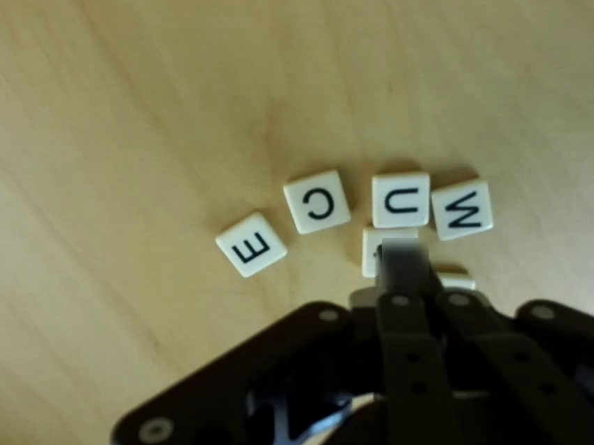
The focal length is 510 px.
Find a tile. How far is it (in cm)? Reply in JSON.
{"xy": [315, 194], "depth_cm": 16.9}
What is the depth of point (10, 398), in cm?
20.5
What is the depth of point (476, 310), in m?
0.124
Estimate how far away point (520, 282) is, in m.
0.189
